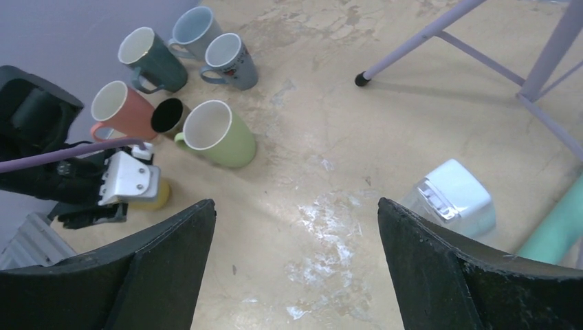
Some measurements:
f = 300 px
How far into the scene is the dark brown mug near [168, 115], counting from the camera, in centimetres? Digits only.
51.9
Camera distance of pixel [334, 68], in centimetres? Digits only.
51.7
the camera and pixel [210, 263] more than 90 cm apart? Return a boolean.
false
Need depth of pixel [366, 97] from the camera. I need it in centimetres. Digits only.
47.5
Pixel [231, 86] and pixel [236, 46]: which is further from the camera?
pixel [231, 86]
